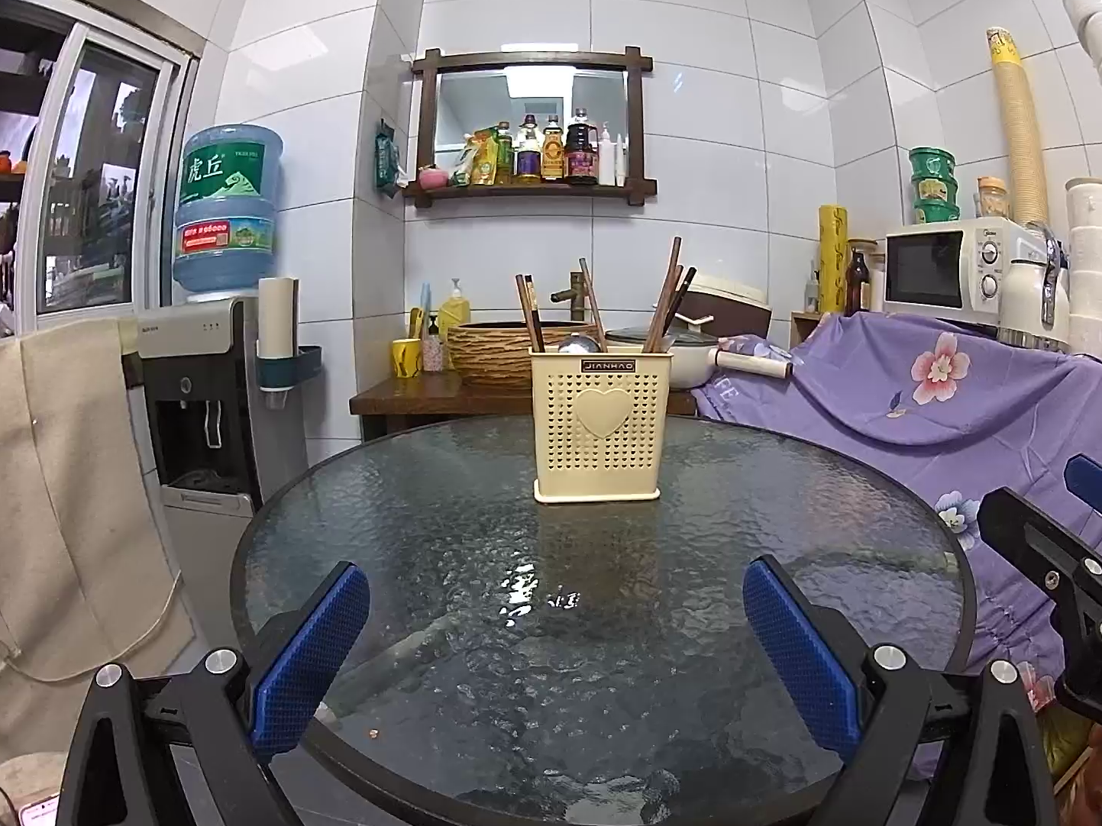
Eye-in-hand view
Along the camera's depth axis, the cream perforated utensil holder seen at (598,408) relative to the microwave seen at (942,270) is closer.
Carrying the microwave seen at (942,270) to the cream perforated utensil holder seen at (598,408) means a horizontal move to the left in the frame.
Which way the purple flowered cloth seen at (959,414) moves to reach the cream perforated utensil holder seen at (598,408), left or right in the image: left.
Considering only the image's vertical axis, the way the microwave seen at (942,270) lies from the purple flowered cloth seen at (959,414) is up.
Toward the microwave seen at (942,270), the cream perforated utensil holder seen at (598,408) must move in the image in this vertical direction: up.
